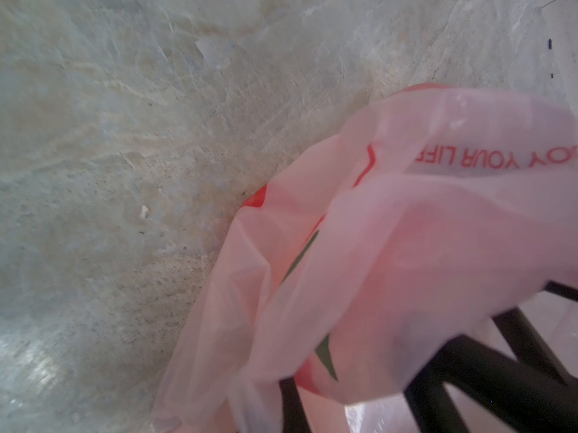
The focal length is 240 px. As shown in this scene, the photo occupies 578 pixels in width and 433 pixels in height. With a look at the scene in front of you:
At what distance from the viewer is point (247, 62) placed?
0.125m

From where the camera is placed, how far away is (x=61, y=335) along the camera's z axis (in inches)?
3.30

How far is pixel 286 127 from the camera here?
13.6cm

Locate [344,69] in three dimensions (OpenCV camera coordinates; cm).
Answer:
(3.4, -8.5, 15.8)

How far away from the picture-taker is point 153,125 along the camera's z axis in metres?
0.102

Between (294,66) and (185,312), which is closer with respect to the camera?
(185,312)

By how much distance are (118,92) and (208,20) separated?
53 mm

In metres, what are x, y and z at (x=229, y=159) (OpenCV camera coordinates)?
(-0.030, -0.026, 0.119)

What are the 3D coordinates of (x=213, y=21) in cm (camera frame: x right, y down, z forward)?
(-3.6, -8.5, 11.6)

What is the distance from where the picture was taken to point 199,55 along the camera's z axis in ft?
0.369

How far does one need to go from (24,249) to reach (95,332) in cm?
3.8

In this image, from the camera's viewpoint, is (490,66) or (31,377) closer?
(31,377)

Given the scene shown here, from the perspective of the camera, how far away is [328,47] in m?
0.151

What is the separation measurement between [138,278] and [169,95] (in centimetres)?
7.5

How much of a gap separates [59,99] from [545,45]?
47.5 centimetres

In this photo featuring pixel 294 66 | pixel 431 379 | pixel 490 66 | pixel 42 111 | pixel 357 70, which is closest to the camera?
pixel 431 379

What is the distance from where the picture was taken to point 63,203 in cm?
8.6

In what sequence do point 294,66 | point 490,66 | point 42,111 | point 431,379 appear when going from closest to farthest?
point 431,379, point 42,111, point 294,66, point 490,66

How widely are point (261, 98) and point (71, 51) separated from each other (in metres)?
0.077

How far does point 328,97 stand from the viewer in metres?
0.151

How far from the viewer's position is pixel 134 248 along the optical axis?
9.7 cm

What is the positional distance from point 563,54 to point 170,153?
0.498 meters

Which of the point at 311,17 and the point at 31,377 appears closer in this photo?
the point at 31,377
